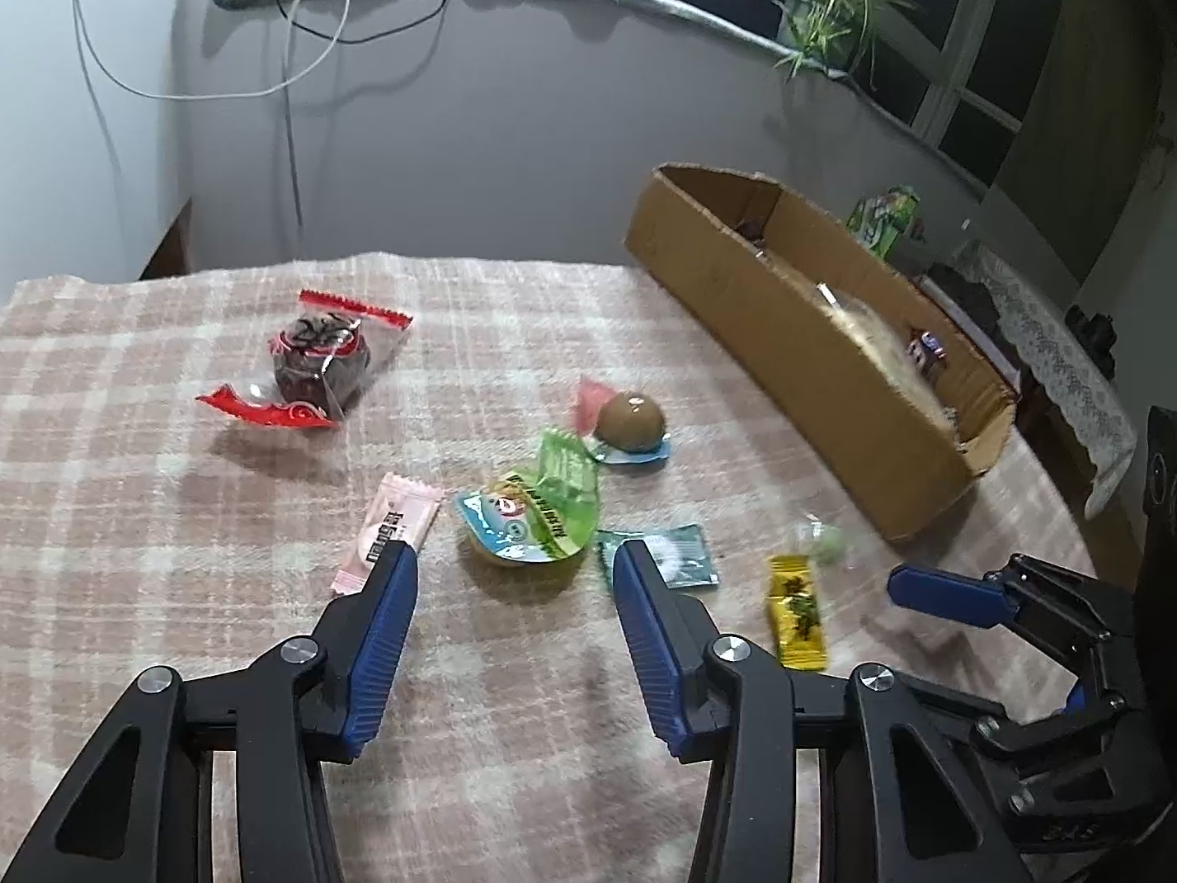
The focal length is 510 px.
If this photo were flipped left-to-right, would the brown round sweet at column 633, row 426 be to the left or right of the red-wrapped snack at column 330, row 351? left
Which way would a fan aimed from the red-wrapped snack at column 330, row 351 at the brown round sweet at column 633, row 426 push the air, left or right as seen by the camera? right
